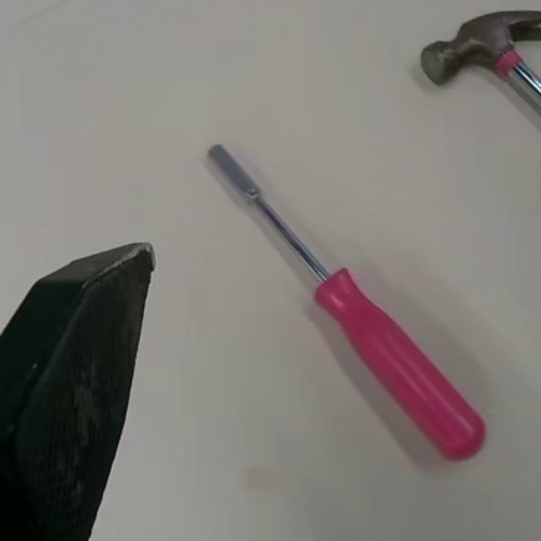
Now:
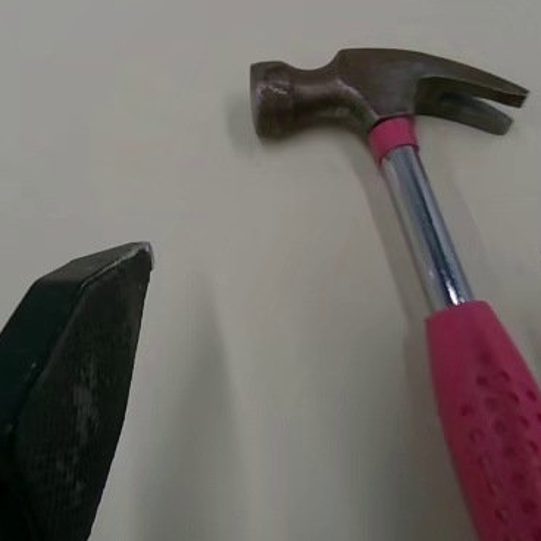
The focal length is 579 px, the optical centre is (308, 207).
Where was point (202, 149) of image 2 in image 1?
[416, 99]
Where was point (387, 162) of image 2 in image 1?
[510, 74]
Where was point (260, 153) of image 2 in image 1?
[445, 91]
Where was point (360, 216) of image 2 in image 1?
[508, 104]
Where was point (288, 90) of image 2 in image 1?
[454, 54]
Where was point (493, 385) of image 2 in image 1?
out of view
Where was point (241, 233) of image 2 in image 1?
[460, 131]
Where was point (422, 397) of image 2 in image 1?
out of view
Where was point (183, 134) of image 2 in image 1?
[402, 95]
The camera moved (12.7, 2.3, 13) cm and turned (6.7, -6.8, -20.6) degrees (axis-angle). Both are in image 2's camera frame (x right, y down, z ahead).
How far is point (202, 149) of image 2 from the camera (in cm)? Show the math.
Same point in image 1: (416, 99)
Lens distortion: small
Without the rotation = (416, 99) rotated by (-6.7, 6.8, 20.6) degrees = (506, 222)
Parallax in x = 506 - 202 = 304 px
Pixels from centre = 506 - 308 = 198 px
Depth = (focal length * move right - pixels from centre * move ahead) / parallax = (579 * 12.7 - 198 * 13) / 304 = (7353.3 - 2574) / 304 = 4779.3 / 304 = 15.7 cm
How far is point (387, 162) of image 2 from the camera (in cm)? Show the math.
Same point in image 1: (510, 74)
Lens distortion: small
Without the rotation = (510, 74) rotated by (-6.7, 6.8, 20.6) degrees = (610, 232)
Parallax in x = 610 - 387 = 223 px
Pixels from centre = 610 - 308 = 302 px
Depth = (focal length * move right - pixels from centre * move ahead) / parallax = (579 * 12.7 - 302 * 13) / 223 = (7353.3 - 3926) / 223 = 3427.3 / 223 = 15.4 cm
